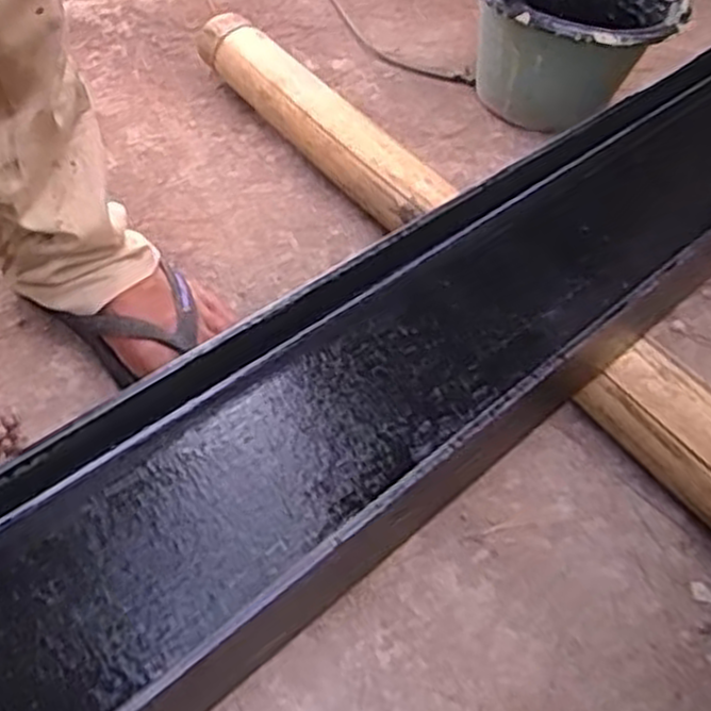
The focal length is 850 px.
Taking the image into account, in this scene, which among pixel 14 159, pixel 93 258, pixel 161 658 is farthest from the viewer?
pixel 93 258

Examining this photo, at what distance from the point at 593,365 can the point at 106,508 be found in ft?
1.25

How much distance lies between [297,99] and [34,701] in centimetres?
62.0

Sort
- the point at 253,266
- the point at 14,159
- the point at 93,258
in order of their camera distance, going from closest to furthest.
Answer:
the point at 14,159
the point at 93,258
the point at 253,266

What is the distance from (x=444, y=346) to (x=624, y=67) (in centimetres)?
49.7

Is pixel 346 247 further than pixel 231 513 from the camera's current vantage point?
Yes

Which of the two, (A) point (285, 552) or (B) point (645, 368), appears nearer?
(A) point (285, 552)

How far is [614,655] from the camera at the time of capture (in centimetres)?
61.0

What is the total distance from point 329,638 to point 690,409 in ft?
1.01

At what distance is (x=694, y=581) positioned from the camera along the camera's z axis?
65.2 centimetres

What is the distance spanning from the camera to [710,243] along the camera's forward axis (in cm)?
68.3

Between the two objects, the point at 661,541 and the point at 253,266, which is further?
the point at 253,266

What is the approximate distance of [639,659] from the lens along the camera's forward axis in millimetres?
611

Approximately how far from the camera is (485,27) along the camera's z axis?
0.94 m

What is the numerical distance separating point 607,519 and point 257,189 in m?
0.45

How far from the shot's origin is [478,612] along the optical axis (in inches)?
24.08

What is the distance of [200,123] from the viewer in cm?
94.2

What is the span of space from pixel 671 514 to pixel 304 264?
0.36 meters

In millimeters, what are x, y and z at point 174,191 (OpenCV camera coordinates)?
(-193, -176, 864)

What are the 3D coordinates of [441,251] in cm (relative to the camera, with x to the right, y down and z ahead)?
(6.5, -8.7, 67.8)

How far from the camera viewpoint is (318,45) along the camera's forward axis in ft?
3.61

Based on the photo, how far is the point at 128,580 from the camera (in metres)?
0.49

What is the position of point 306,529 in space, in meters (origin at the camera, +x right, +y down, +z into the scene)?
(-0.032, 0.093, 0.521)
